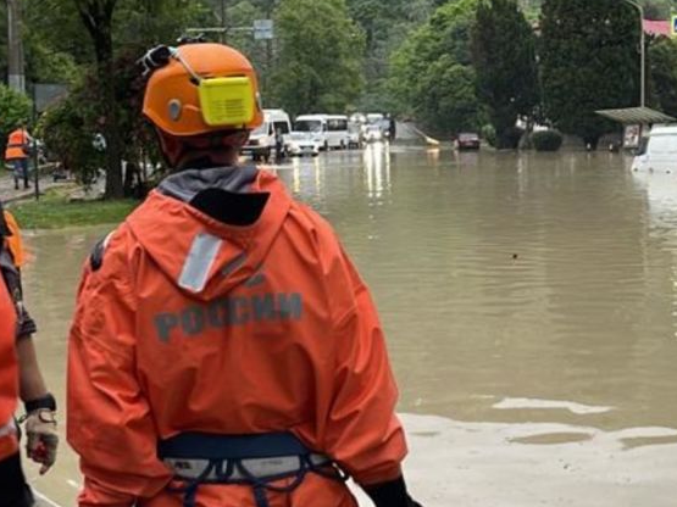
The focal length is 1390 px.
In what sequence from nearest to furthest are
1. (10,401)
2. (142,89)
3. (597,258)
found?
1. (10,401)
2. (142,89)
3. (597,258)

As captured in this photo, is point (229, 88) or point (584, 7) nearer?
point (229, 88)

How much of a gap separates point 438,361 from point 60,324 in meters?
4.49

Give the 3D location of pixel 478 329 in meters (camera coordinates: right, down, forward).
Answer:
(1.32, 0.72, 13.09)

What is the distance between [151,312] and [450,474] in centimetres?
520

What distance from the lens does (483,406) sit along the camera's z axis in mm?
9810

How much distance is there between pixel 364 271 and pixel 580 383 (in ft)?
26.1

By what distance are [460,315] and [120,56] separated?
16301 mm

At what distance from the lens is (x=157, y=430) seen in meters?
3.09

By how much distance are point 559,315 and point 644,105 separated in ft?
203

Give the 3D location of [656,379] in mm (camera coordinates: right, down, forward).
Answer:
(2420, 963, 10451)

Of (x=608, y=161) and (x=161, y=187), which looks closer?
(x=161, y=187)

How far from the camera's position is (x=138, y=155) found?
95.1 ft

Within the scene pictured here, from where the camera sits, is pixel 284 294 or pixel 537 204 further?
pixel 537 204

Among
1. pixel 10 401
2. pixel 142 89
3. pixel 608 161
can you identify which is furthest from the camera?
pixel 608 161

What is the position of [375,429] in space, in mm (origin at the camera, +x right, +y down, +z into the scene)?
(83, 393, 3118)

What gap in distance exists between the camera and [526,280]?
16.6 m

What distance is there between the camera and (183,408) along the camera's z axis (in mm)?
3085

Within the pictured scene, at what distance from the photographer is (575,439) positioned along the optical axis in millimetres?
8734

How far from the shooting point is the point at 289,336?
10.1 feet

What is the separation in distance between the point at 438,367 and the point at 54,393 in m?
3.02

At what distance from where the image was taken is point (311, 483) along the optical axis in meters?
3.11

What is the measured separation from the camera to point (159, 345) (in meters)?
3.05
